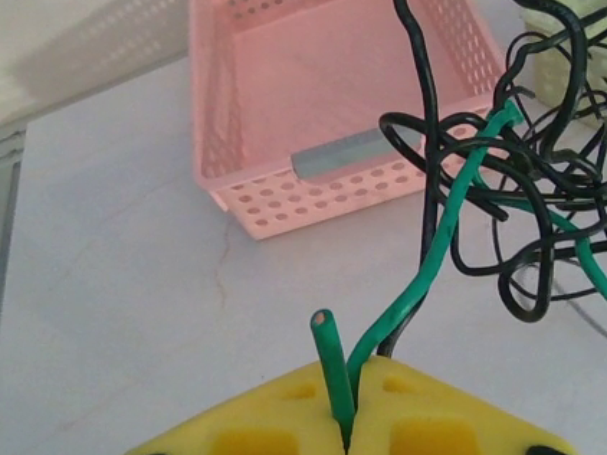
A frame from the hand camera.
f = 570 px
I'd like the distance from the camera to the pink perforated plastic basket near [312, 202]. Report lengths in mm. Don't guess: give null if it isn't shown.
Close to 387 millimetres.
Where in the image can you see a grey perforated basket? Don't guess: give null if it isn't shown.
null
